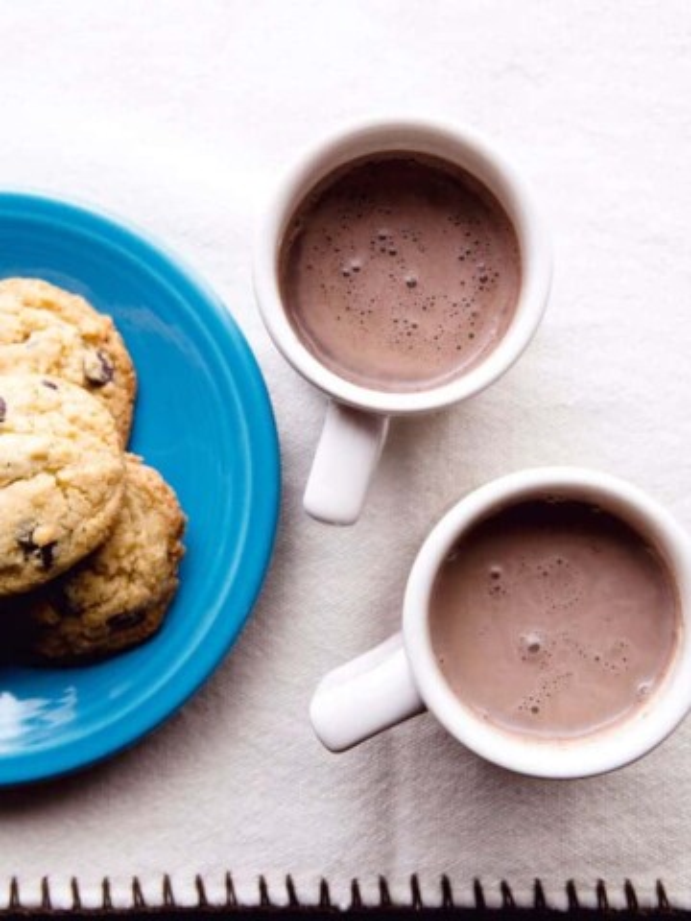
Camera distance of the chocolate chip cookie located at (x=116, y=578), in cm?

56.8 centimeters or so.

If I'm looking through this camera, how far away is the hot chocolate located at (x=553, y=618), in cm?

Approximately 54.3 centimeters.

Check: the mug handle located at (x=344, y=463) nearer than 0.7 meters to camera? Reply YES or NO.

YES

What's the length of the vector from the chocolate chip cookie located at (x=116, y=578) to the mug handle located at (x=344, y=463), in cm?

roughly 8.1 centimeters

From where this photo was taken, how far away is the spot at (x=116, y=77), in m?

The depth is 0.602 meters.

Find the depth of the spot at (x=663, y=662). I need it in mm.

Depth: 541 millimeters.

